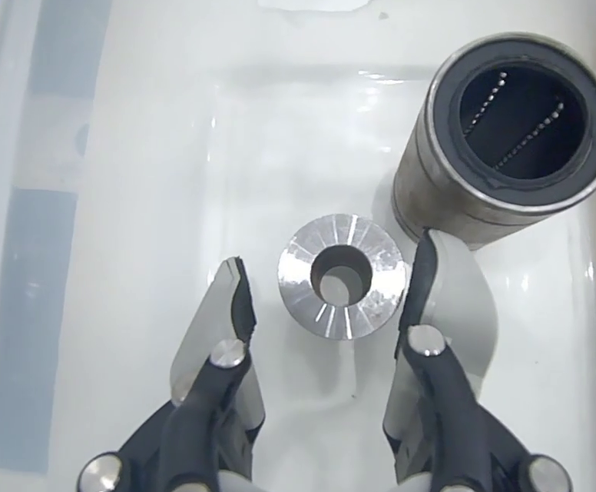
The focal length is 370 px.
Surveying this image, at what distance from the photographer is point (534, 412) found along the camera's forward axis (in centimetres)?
13.6

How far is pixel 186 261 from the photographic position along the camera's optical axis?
6.38 inches

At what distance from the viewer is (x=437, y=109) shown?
0.092 metres

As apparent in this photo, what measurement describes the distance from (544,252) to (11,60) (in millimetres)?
183

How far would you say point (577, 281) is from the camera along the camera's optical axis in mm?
140

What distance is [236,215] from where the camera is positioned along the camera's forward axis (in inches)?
6.57

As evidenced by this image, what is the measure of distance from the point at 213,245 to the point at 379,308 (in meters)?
0.089

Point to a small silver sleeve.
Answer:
(339, 288)

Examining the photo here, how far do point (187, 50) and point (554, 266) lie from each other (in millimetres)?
181

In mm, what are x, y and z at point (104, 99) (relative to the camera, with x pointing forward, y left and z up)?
(117, 57, 43)

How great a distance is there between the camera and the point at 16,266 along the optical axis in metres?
0.084

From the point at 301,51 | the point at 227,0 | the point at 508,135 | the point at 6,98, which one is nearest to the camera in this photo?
the point at 6,98

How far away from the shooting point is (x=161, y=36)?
143mm

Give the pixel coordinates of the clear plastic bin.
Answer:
[14,174]

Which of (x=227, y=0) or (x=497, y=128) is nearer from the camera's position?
(x=497, y=128)

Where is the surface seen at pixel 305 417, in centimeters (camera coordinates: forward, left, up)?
(14.9, -0.3, -7.1)

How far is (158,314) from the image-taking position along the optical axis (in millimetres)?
152

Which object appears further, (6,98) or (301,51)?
(301,51)

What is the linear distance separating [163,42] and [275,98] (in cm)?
4.9

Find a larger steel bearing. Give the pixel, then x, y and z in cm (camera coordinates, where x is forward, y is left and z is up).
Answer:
[506,138], at (10.8, -6.5, 3.4)
